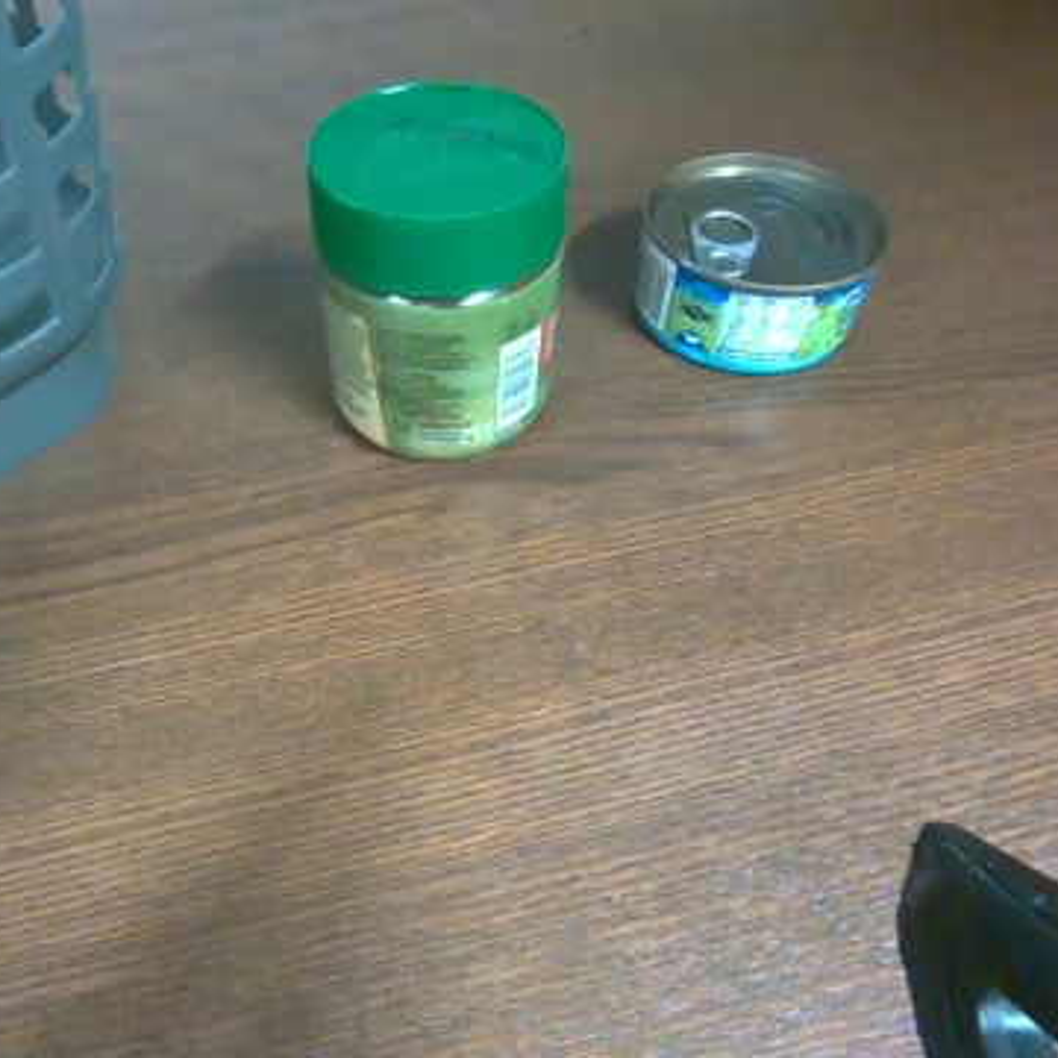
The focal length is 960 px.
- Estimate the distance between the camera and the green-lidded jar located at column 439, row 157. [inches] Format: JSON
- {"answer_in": 9.3}
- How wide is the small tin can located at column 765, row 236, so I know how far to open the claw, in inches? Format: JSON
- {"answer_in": 2.7}
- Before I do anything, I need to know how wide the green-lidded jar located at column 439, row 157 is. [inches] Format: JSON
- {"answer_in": 2.4}
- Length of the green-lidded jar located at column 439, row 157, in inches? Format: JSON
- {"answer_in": 4.0}
